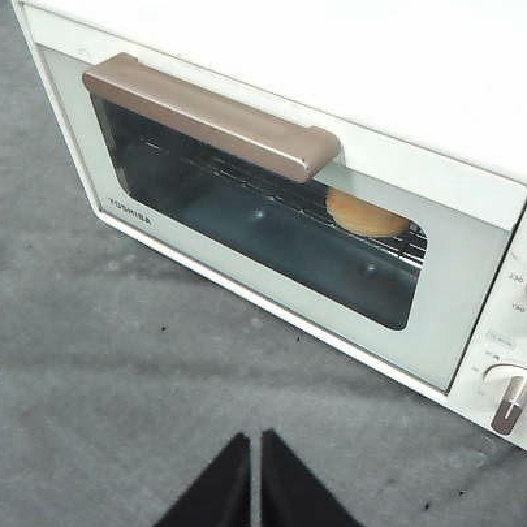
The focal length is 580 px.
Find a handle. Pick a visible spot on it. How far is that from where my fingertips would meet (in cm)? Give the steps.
Where the fingertips would meet: at (257, 451), depth ≈ 12.3 cm
Handle: at (292, 150), depth ≈ 24.5 cm
Ahead = object depth - fingertip depth = 24.5 - 12.3 = 12.2 cm
Right of the fingertips ≈ 1.6 cm
Down from the fingertips ≈ -9.6 cm
Total distance = √(ahead² + right² + down²) = √(12.2² + 1.6² + (-9.6)²) = 15.6 cm
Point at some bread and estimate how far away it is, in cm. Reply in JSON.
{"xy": [355, 215], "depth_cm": 32.8}
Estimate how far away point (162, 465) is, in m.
0.368
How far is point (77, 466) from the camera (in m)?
0.371
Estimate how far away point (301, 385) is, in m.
0.396
